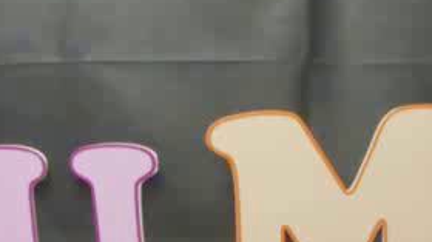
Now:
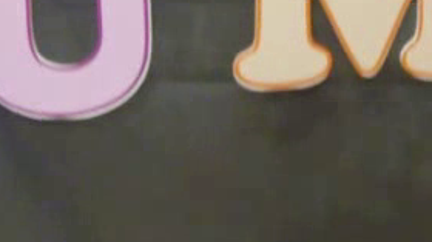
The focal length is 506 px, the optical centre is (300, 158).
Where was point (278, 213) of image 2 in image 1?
out of view
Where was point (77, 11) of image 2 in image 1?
[78, 235]
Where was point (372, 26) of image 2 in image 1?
out of view
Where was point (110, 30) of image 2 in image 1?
out of view
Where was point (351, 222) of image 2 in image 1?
out of view
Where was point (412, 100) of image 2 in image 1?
out of view
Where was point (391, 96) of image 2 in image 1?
out of view
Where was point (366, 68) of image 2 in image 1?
out of view
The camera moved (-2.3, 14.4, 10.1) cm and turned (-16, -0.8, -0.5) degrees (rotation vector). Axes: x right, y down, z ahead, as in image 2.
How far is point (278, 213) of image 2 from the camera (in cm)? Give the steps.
In image 1: out of view, so can't triangulate
Depth ≈ 65.5 cm
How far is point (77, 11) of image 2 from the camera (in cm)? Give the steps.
In image 1: (78, 235)
Lens distortion: too large to triangulate
Depth ≈ 54.9 cm
